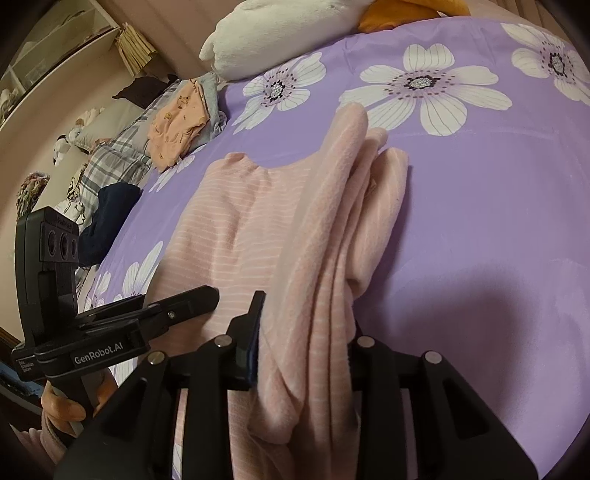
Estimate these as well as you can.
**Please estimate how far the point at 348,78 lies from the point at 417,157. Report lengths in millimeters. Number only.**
253

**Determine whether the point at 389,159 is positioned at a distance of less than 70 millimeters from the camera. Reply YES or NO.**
NO.

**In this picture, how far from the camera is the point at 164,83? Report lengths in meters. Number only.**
1.013

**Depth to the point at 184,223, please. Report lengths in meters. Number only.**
0.170

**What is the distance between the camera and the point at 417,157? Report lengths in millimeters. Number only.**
152

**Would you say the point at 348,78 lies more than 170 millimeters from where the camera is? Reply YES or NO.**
YES.

